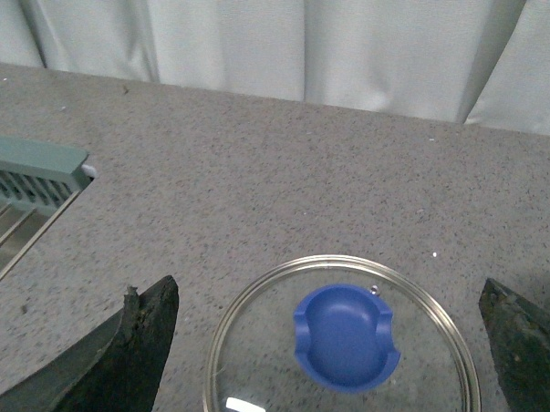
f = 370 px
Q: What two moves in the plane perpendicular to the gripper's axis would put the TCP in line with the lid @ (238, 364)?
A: 4.4 cm left; 12.6 cm down
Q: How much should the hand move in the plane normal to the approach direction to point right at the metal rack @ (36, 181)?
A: 28.1 cm left; 8.5 cm down
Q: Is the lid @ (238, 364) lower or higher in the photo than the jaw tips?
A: lower
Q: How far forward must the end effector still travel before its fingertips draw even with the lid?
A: 7.7 cm
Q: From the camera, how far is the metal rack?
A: 38.3 cm
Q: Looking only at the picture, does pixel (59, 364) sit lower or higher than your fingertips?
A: lower
